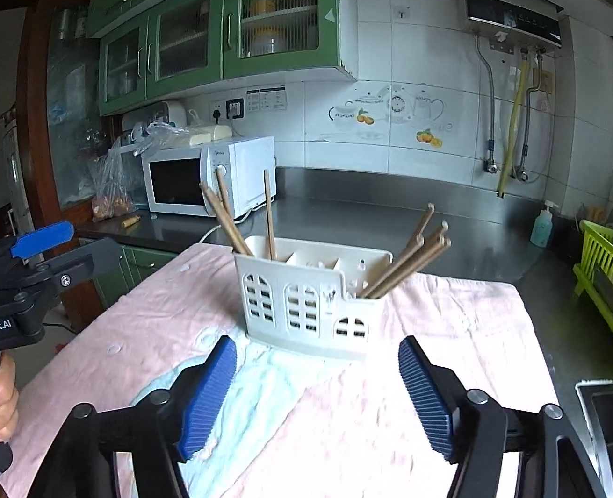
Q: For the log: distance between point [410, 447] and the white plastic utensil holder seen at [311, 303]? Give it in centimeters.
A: 20.9 centimetres.
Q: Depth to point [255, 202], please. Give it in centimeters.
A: 101.0 centimetres.
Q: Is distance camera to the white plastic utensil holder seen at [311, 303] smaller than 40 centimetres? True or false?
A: True.
